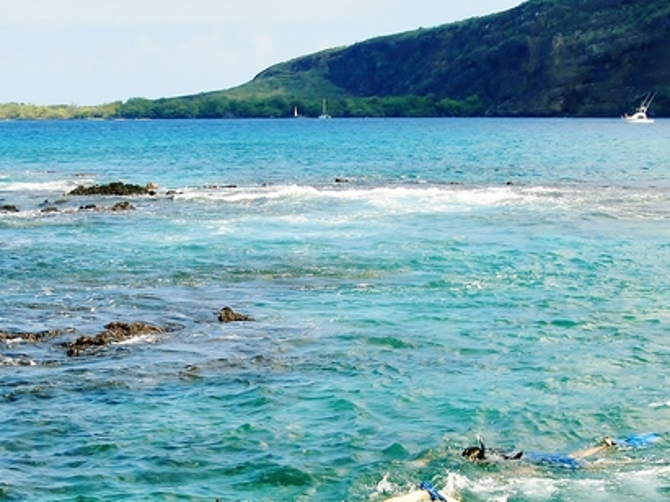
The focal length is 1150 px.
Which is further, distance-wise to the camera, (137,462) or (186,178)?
(186,178)

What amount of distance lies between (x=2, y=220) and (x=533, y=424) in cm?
3045

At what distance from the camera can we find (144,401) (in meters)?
17.2

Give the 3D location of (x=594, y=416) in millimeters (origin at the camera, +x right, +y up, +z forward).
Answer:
(3671, -2342, 16054)

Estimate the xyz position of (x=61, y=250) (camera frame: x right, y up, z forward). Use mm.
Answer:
(-8040, 12, 34282)

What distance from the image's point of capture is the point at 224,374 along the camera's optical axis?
61.2 ft

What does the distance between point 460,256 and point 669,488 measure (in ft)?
62.3

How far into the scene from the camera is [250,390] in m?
17.7

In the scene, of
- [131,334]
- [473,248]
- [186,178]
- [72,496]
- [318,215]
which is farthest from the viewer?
[186,178]

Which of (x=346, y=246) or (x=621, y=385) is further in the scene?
(x=346, y=246)

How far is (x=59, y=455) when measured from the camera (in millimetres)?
14773

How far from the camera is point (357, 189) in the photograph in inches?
2224

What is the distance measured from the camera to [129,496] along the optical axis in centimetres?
1335

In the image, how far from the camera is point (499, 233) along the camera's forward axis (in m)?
36.9

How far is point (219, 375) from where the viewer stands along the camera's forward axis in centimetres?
1857

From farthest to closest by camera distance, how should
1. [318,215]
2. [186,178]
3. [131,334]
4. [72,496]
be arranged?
[186,178] → [318,215] → [131,334] → [72,496]

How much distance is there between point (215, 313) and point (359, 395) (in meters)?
7.09

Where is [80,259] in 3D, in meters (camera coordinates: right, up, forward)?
(-7.03, -0.26, 32.25)

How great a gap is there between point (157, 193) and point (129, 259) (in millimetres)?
22911

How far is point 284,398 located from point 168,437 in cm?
235

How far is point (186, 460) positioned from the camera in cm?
1461

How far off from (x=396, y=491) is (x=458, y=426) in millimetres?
2583

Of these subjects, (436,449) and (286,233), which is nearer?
(436,449)
